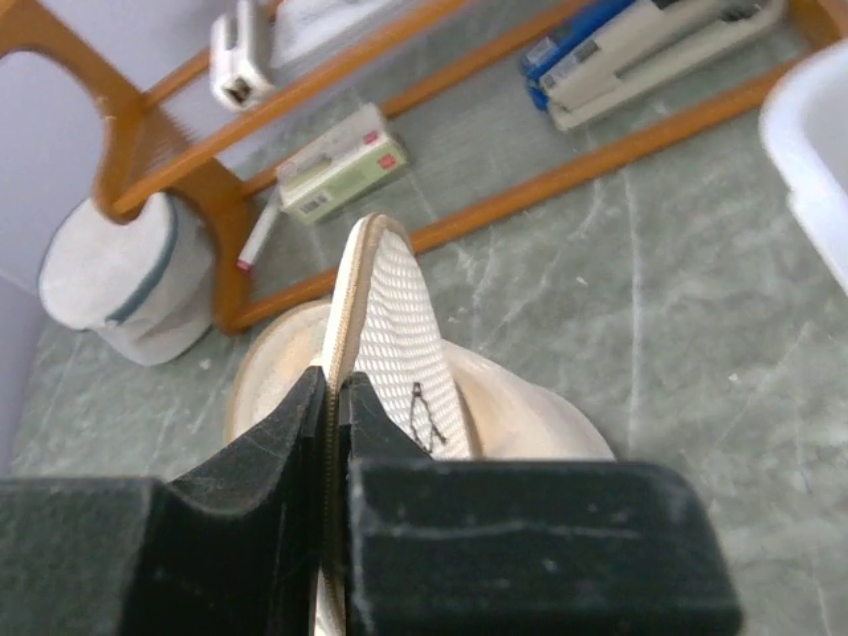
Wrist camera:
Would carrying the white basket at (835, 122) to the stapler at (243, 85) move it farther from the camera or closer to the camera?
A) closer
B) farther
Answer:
B
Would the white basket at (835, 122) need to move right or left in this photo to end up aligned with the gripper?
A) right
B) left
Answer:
B
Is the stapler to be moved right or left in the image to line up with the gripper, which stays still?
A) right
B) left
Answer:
A
